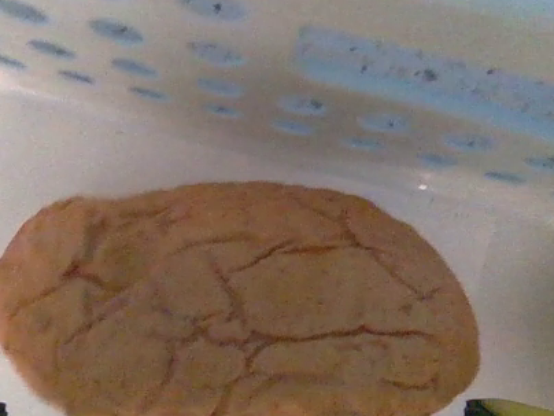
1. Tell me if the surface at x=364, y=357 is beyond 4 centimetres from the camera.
Yes
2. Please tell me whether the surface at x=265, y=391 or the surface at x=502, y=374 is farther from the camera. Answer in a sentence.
As for the surface at x=265, y=391 and the surface at x=502, y=374, the farther away is the surface at x=502, y=374.
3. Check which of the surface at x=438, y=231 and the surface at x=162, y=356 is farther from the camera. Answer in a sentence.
Depth comparison of the surface at x=438, y=231 and the surface at x=162, y=356: the farther is the surface at x=438, y=231.
